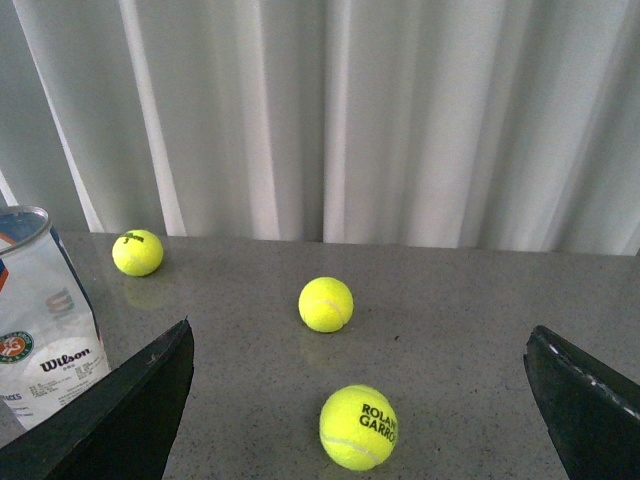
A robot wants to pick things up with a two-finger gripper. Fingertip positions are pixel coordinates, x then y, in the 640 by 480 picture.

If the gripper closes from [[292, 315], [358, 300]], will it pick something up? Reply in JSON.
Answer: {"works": true}

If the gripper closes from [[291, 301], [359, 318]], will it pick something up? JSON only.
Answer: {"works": true}

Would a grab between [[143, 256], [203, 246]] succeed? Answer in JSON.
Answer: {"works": false, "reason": "finger_hits_object"}

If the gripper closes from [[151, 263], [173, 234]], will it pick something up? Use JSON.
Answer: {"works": false, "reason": "slips"}

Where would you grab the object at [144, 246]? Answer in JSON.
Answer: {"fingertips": [[106, 260], [168, 249]]}

